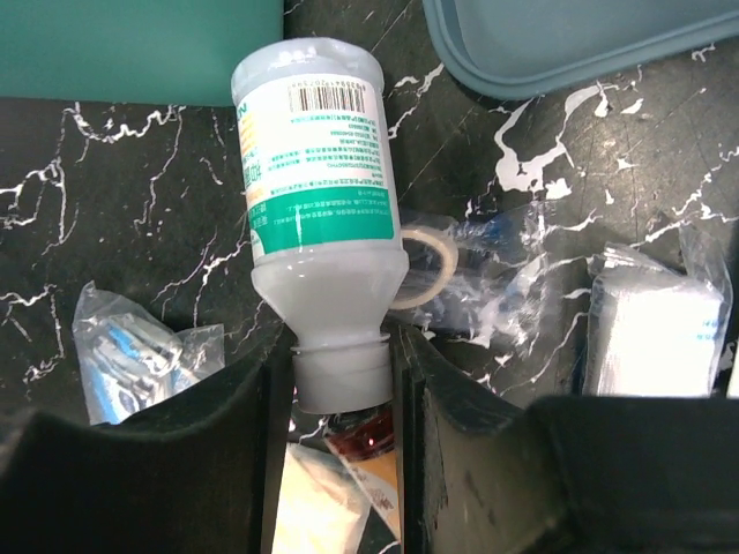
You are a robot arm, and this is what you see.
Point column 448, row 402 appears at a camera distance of 8.1 centimeters.
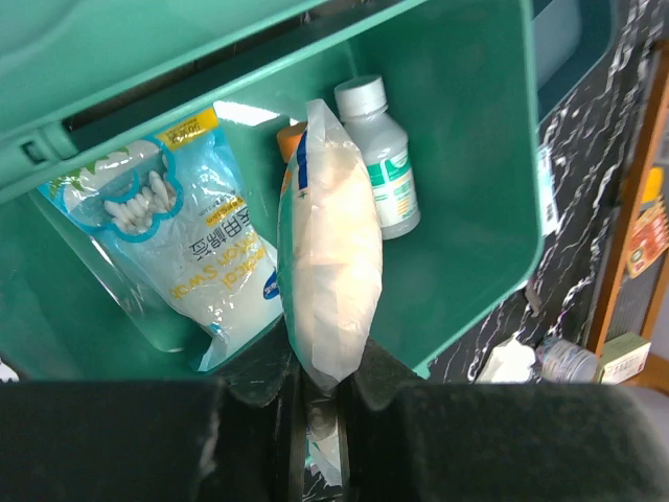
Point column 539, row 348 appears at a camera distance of 52.8 centimeters.
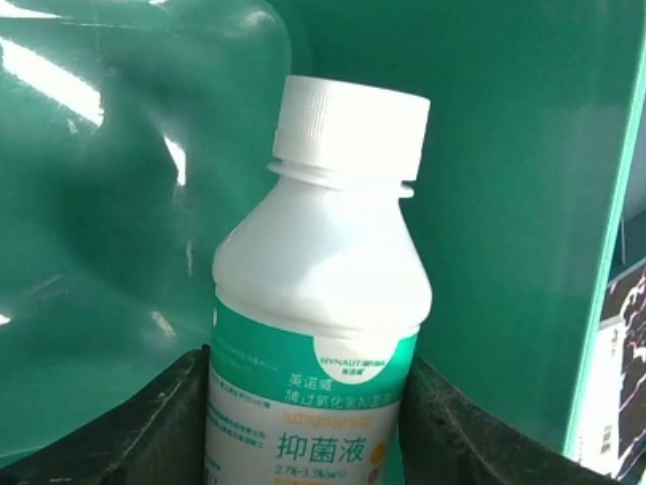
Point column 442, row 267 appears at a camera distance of 16.3 centimeters.
